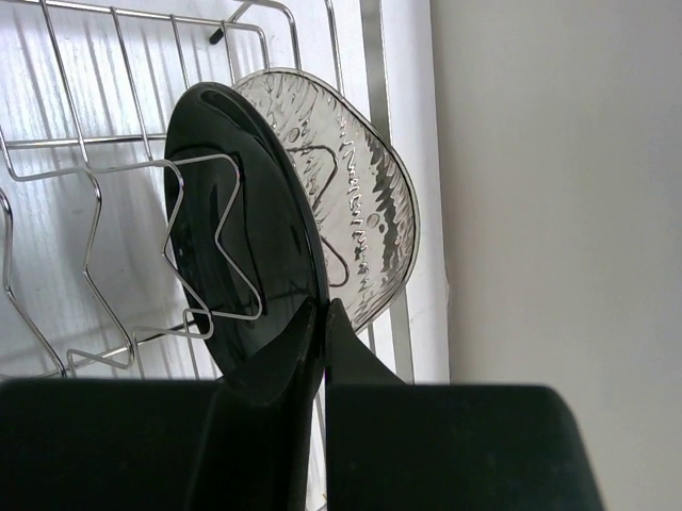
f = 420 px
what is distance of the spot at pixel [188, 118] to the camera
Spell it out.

Seventeen centimetres.

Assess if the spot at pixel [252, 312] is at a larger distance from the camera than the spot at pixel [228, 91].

Yes.

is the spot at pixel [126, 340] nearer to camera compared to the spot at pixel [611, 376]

Yes.

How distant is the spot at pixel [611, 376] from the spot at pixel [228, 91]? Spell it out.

Forty-one centimetres.

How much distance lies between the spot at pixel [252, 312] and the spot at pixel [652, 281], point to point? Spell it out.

Thirty-four centimetres.

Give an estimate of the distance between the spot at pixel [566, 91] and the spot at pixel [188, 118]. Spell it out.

Thirty-two centimetres.

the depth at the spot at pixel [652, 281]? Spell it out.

Thirty-four centimetres.

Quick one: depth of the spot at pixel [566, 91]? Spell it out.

Thirty-five centimetres.

